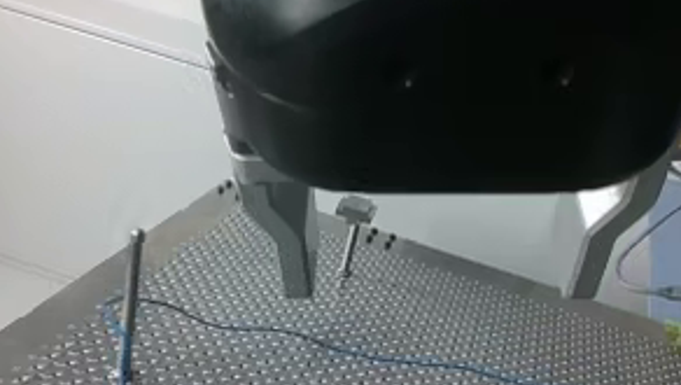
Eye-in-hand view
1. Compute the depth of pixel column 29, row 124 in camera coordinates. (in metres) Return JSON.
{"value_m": 1.788}
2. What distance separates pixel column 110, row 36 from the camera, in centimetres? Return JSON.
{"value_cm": 164.2}
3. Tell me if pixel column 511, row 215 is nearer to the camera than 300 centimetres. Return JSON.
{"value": true}
